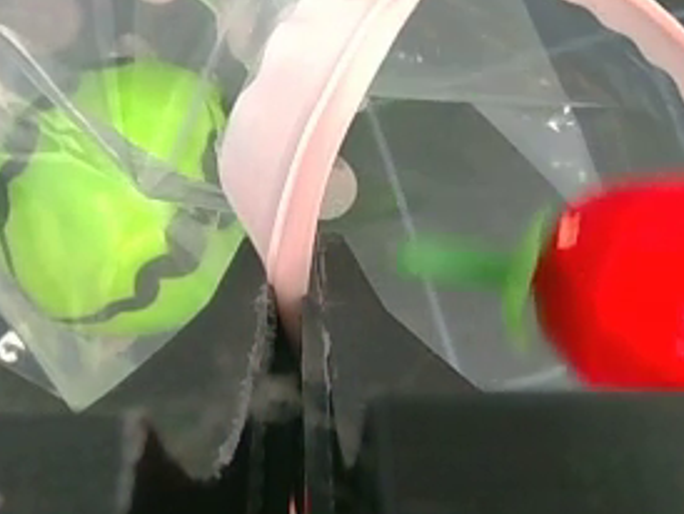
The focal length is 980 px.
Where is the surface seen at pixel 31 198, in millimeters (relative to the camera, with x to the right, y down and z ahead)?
(-101, -19, 317)

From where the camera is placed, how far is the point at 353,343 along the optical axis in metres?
0.10

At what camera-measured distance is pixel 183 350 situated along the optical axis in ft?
0.33

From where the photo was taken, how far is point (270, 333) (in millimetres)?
108

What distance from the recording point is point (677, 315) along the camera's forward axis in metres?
0.12

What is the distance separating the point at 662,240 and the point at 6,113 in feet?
0.84

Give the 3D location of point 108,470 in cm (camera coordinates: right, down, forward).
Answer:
(-0.9, 0.8, 3.7)

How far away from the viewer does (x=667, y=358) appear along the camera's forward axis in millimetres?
125

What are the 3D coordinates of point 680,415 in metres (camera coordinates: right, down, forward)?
(0.012, 0.005, 0.035)

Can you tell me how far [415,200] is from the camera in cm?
34.8

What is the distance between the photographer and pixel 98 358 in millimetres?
314

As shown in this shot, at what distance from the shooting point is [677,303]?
0.406ft

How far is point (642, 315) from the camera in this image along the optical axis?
0.12 metres

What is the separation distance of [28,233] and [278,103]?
203 mm
